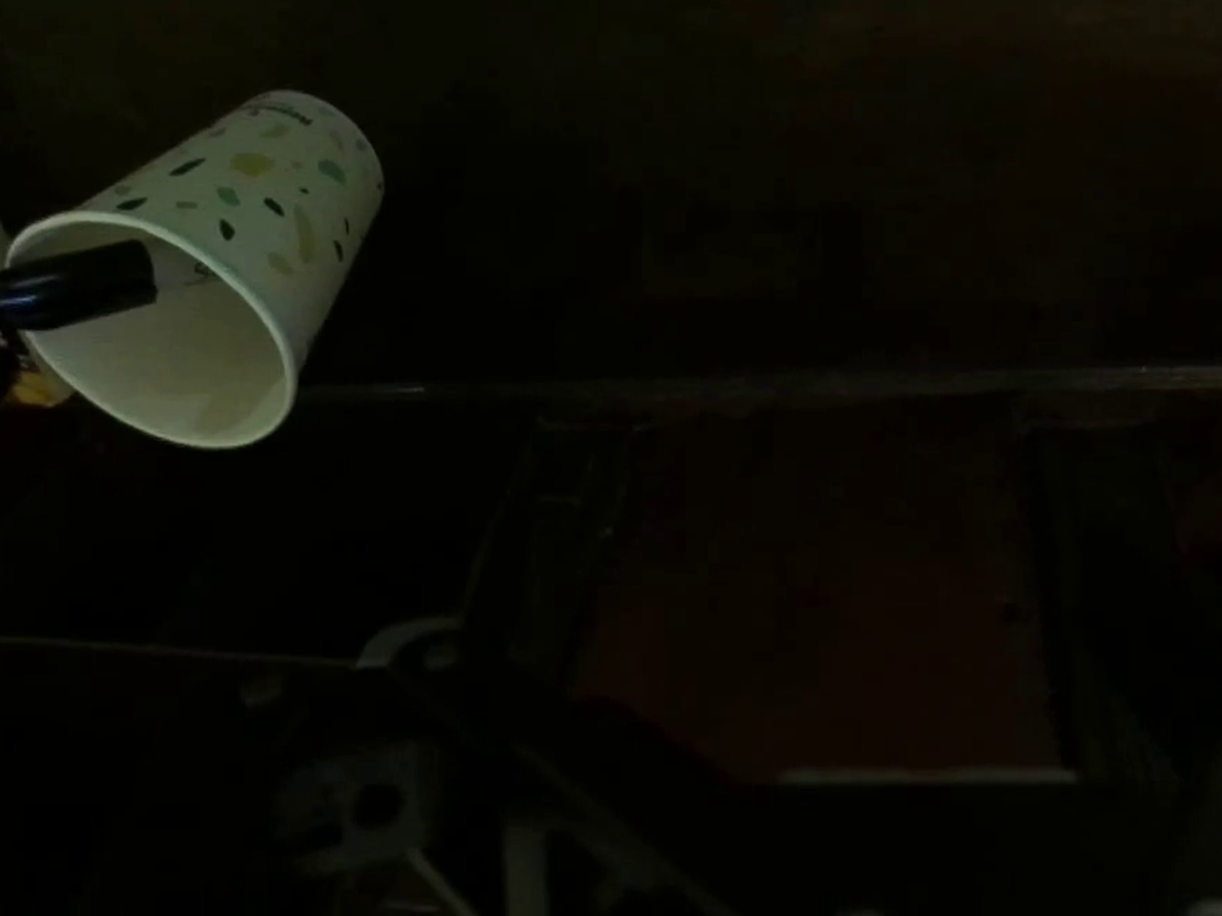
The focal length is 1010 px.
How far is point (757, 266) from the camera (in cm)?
37.4
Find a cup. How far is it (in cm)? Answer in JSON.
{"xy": [250, 208], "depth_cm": 30.6}
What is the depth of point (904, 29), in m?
0.31
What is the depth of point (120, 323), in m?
0.33
